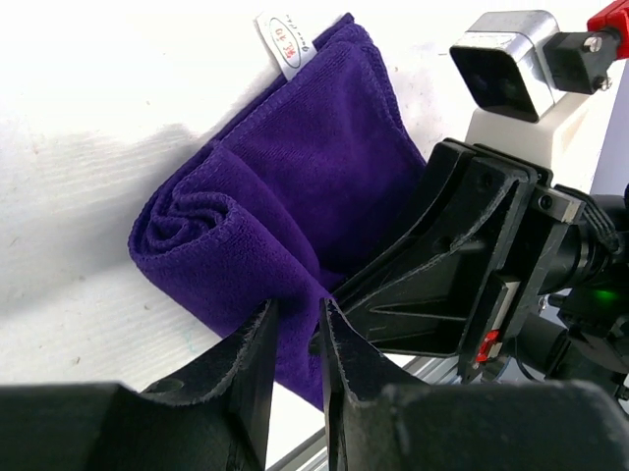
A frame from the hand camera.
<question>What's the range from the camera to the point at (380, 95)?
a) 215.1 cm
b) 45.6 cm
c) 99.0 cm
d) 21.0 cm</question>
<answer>d) 21.0 cm</answer>
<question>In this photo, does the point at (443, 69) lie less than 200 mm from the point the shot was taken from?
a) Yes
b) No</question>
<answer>b) No</answer>
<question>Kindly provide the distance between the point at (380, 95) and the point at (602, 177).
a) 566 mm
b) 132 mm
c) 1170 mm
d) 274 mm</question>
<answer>a) 566 mm</answer>
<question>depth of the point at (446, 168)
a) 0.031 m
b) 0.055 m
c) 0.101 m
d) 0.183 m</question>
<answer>d) 0.183 m</answer>
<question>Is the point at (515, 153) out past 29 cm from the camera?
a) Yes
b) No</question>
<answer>b) No</answer>
